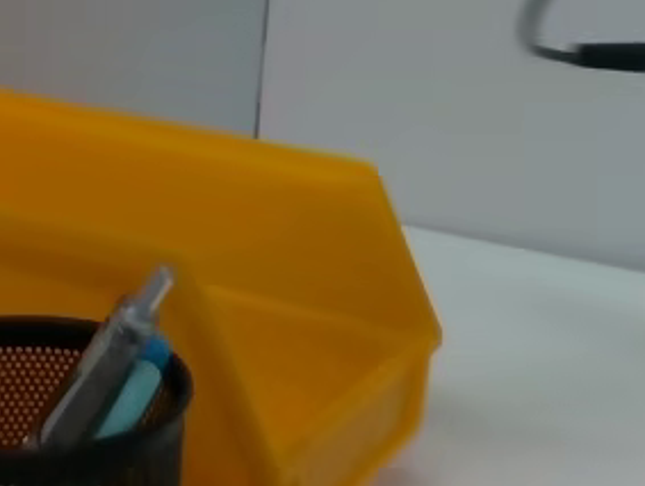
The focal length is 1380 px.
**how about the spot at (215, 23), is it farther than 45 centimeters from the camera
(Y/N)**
Y.

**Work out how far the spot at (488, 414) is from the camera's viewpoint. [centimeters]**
61.6 centimeters.

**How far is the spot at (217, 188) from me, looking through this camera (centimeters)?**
54.1 centimeters.

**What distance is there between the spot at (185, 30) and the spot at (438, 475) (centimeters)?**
33.4 centimeters.

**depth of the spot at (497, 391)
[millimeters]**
643 millimeters.

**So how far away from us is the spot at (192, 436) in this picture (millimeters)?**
410 millimeters.

